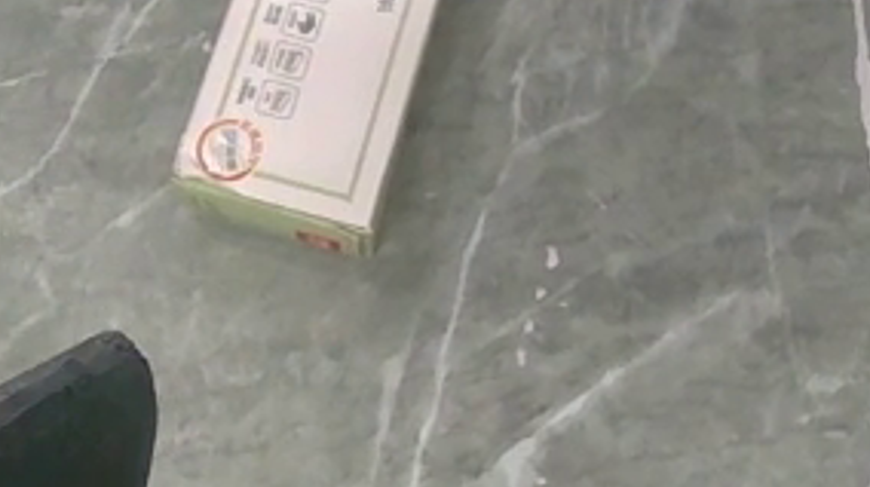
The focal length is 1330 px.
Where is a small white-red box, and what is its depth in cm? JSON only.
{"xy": [332, 44], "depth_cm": 36.4}
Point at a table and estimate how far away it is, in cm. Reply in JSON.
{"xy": [513, 415], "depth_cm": 37.4}
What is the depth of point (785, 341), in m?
0.387
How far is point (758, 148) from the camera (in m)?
0.404
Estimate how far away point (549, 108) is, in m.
0.401
